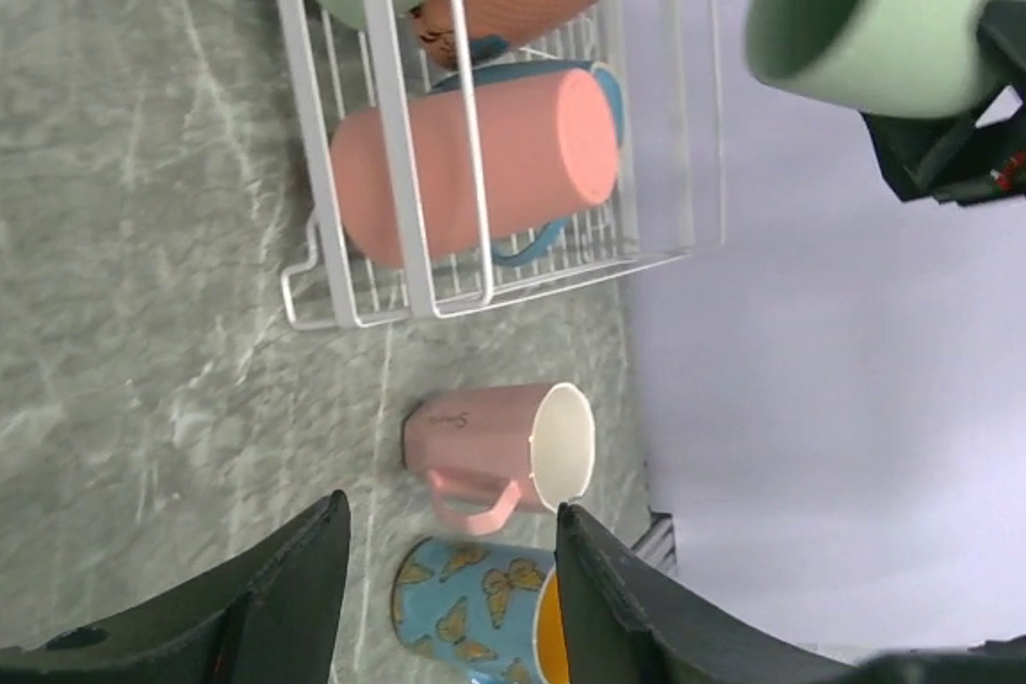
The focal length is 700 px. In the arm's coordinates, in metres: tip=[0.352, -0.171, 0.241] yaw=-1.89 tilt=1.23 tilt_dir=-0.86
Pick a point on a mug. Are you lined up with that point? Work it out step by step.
Mug: at (508, 449)
Spot straight below the gripper: (3, 491)
Error right in the image ≈ 0.227 m
Error up in the image ≈ 0.023 m
Image right, in the arm's axes = (cos(yaw), sin(yaw)) = (cos(-1.89), sin(-1.89)) = (-0.314, -0.949)
Image up, in the arm's axes = (-sin(yaw), cos(yaw)) = (0.949, -0.314)
Move = error right * image right + error up * image up = 0.227 * (-0.314, -0.949) + 0.023 * (0.949, -0.314) = (-0.049, -0.223) m
New position = tip + move = (0.352, -0.171) + (-0.049, -0.223) = (0.303, -0.394) m
Length of the move = sqrt((-0.049)^2 + (-0.223)^2) = 0.228 m
Lined up (within 0.02 m)? 0.228 >= 0.02, so no
